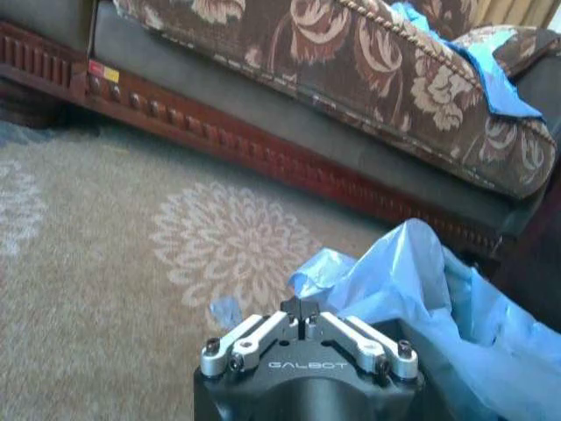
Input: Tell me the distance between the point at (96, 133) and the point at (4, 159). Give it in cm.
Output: 21.3 centimeters
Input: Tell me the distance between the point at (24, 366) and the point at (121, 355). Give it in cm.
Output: 9.4 centimeters
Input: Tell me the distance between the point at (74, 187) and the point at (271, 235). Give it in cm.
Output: 42.4 centimeters
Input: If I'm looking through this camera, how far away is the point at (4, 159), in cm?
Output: 52.6 centimeters
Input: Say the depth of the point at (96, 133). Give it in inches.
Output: 28.4 inches
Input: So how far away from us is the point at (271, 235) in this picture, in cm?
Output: 73.0 centimeters
